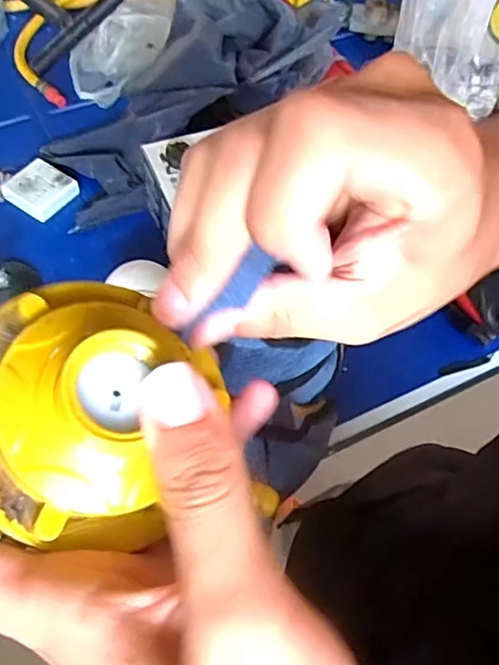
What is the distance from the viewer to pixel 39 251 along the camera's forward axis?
892 millimetres

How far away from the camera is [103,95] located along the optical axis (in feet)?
3.461

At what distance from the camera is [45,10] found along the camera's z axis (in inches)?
45.48

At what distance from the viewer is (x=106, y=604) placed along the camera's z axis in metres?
0.133

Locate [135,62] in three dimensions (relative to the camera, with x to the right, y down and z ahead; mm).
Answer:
(-212, -497, 1089)

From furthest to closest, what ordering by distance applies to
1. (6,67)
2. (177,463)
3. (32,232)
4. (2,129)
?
(6,67) > (2,129) > (32,232) > (177,463)

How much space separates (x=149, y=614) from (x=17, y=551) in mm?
42

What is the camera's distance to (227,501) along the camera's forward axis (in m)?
0.129

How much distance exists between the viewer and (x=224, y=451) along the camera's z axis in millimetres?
136

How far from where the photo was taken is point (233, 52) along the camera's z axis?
2.992 ft

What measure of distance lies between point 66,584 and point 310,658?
6.2 cm

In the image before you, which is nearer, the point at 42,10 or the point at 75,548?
the point at 75,548

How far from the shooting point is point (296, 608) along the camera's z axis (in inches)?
4.84

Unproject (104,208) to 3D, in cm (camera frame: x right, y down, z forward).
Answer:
(-23.1, -19.5, 91.2)

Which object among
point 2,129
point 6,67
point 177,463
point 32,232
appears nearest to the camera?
point 177,463

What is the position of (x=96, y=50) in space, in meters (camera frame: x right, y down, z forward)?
(-0.286, -0.521, 1.090)

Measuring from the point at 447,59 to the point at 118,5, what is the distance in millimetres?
622

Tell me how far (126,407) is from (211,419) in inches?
0.98

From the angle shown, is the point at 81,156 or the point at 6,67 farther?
the point at 6,67

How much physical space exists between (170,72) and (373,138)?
85.7cm

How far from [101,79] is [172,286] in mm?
1044

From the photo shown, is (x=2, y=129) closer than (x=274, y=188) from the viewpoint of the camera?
No

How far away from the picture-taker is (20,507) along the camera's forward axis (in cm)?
15.1
